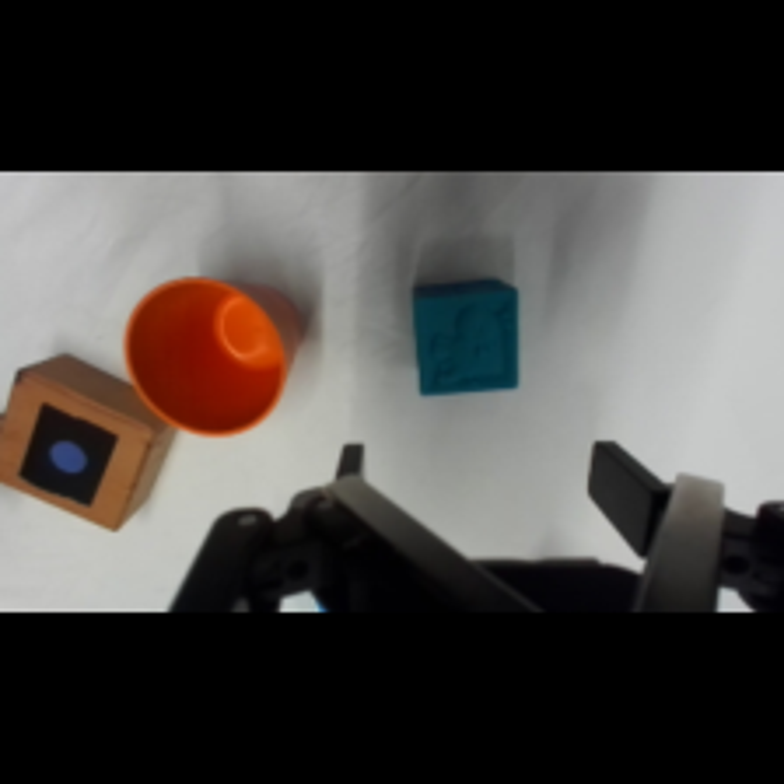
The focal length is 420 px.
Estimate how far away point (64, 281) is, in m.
0.27
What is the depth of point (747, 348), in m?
0.28
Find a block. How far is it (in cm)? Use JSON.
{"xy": [75, 435], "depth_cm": 26.7}
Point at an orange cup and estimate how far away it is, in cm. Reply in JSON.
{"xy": [211, 358], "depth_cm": 26.8}
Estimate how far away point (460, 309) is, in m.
0.23
